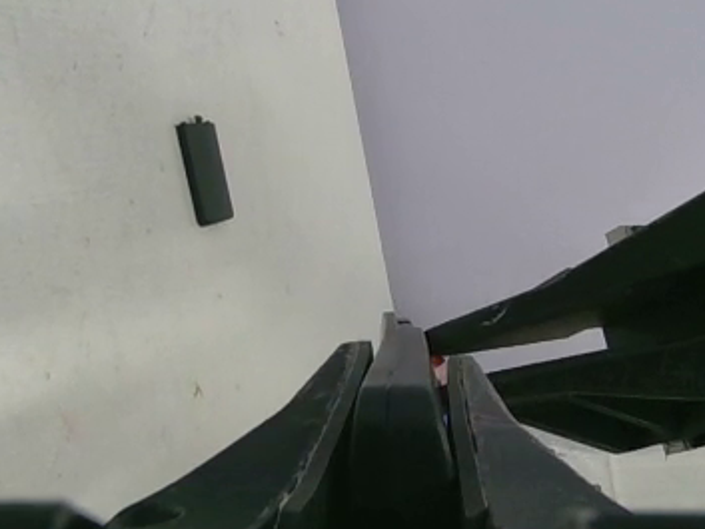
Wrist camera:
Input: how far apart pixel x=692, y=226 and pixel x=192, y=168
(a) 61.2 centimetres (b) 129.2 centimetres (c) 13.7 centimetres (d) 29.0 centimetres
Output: d
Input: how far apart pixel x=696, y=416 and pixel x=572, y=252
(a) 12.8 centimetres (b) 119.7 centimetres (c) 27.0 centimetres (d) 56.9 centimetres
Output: d
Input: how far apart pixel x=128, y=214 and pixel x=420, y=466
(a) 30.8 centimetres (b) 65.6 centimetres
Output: a
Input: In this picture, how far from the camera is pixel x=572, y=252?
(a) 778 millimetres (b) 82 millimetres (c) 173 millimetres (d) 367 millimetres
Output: a
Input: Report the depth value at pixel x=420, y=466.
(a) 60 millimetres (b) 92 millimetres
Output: b
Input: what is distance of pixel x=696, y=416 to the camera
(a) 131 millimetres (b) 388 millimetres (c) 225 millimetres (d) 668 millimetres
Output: c
